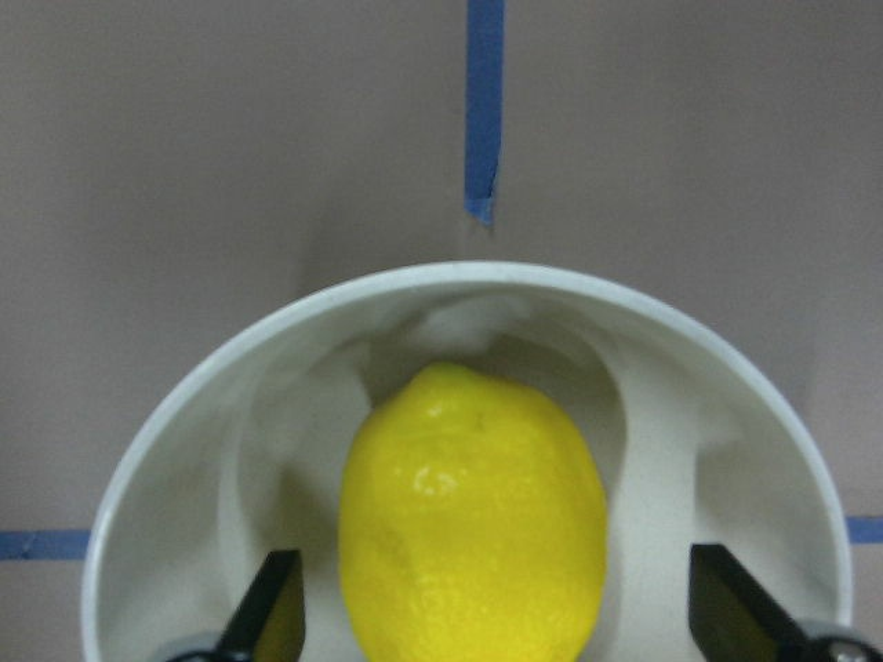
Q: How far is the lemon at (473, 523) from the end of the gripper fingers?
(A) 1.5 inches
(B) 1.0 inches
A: B
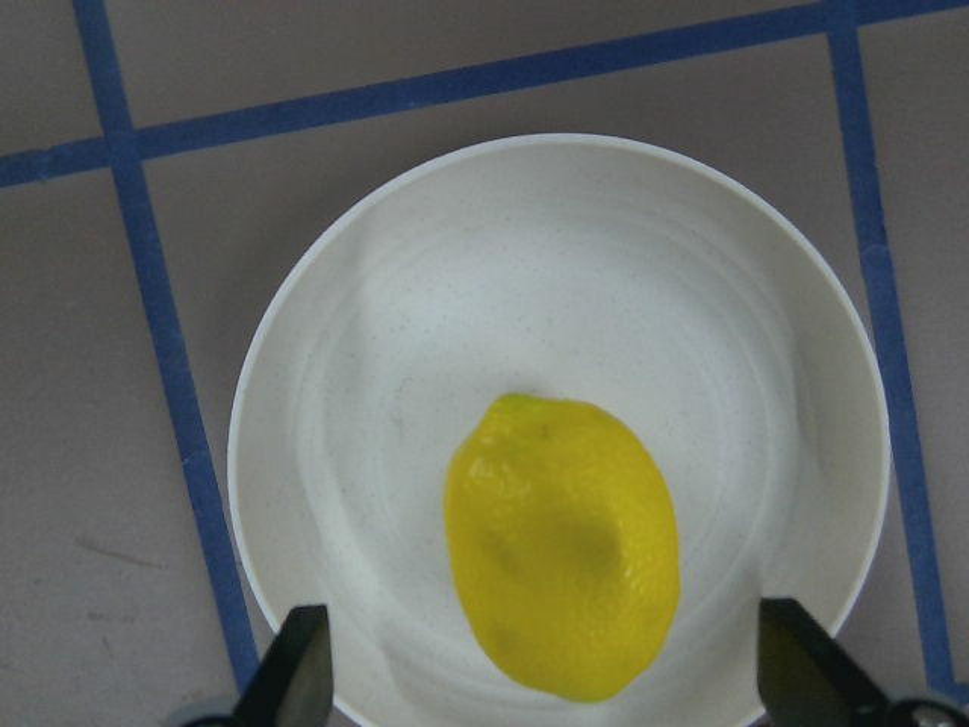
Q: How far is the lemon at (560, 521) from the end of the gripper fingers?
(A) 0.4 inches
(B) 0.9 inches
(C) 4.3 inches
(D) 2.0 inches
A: B
